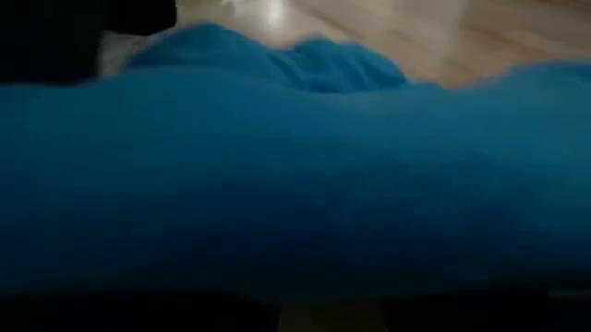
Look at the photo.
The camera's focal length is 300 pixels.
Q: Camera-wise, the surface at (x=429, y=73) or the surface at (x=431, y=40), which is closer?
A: The surface at (x=429, y=73), by the look of it.
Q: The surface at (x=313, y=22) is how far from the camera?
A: About 31cm from the camera.
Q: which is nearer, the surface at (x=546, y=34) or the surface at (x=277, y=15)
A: The surface at (x=546, y=34).
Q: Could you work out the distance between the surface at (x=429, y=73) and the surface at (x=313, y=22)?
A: The distance is about 14cm.
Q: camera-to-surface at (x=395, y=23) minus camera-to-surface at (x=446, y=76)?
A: 7cm more distance.
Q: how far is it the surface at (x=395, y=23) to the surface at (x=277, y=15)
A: Around 13cm.
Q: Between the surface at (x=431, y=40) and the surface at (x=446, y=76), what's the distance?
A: Just about 6cm.
